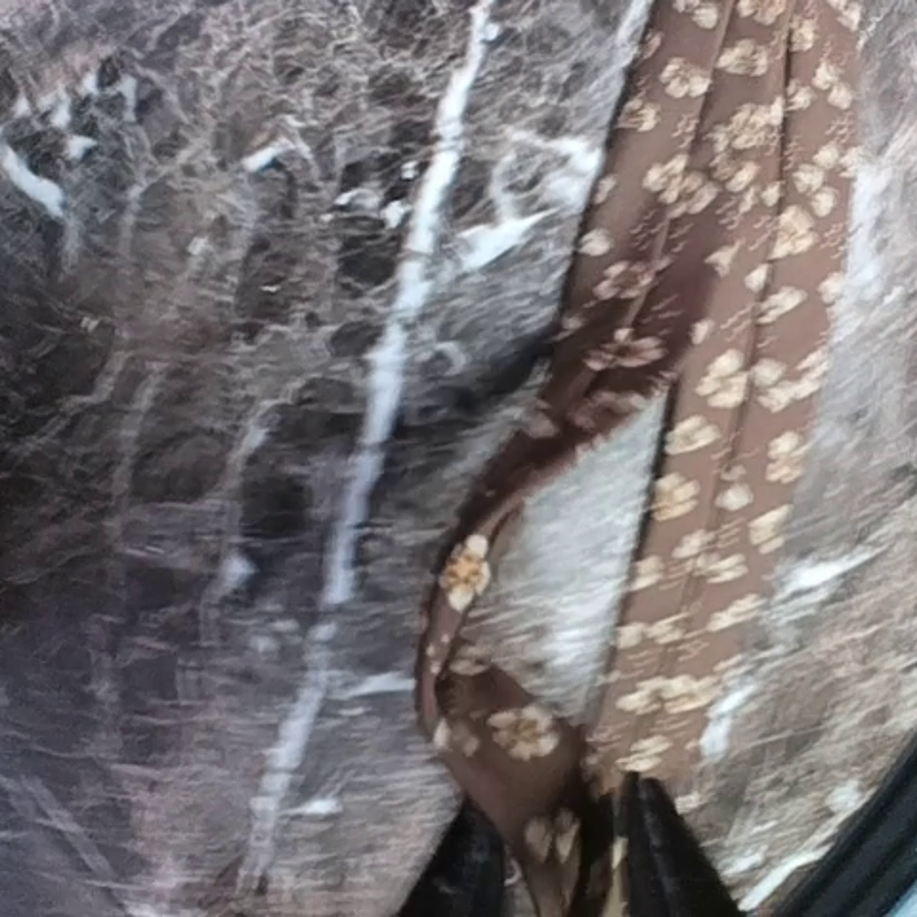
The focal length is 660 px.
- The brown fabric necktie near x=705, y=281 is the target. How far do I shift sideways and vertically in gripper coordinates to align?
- 3.2 cm right, 6.6 cm up.
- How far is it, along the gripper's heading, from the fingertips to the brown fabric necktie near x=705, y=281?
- 8.5 cm.
